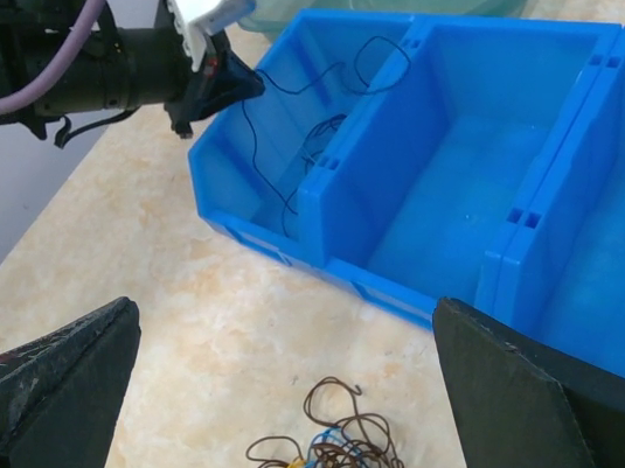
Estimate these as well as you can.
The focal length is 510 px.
(1) Need depth of the point at (166,438) from the camera. Answer in millimetres. Digits only.
Solution: 454
(2) For the point at (51,163) and the point at (574,167), whose distance to the camera is larger?
Solution: point at (51,163)
(3) How much distance separates the camera from the point at (308,403) in millimetres? Digits only.
Solution: 417
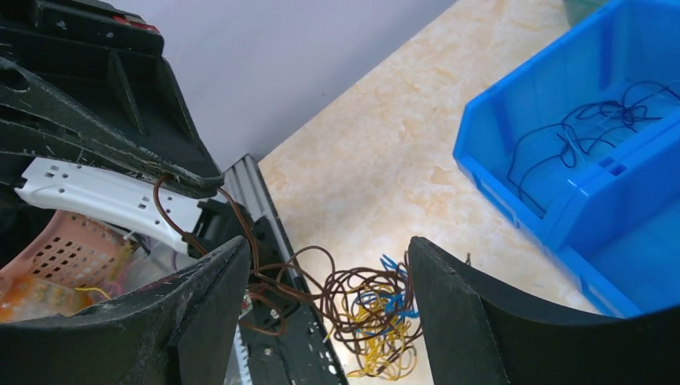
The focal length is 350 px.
(4) Need depth of the point at (546,35) from the camera. Answer in millimetres. Digits only.
Solution: 525
(5) For the point at (42,26) and the point at (523,297), whose distance to the camera is larger?
Solution: point at (42,26)
(6) How much distance separates the camera from the point at (338,34) in millimetres? Digits only.
Solution: 693
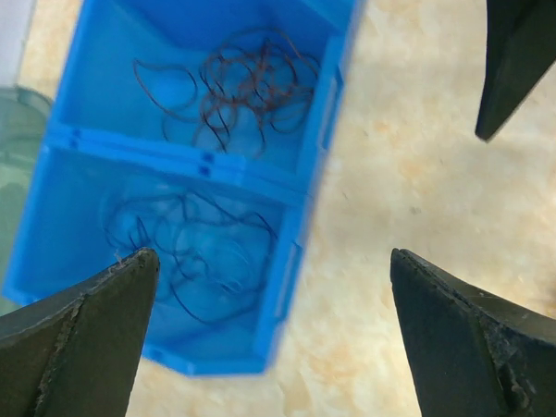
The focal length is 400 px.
(7) Need depth of the point at (381,146) from the camera. Answer in millimetres. Digits only.
Solution: 371
(8) For the point at (137,300) and the point at (508,351), whose distance to the camera is larger?
Solution: point at (137,300)
(9) How much distance separates the camera from the point at (34,54) in millimetres? Digits only.
Solution: 538
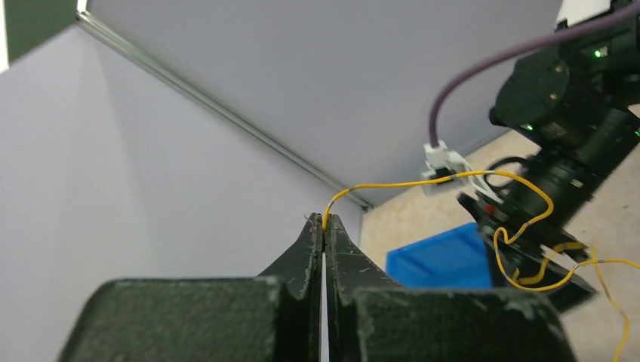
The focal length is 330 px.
(10) Need depth of the point at (311,341) from the camera. Answer in millimetres. Digits only.
Solution: 57
(11) For the point at (570,50) and the point at (398,78), whose distance to the camera is larger?
Solution: point at (398,78)
(12) How much distance separates the camera from the point at (595,81) in millimetres? Digits only.
Solution: 252
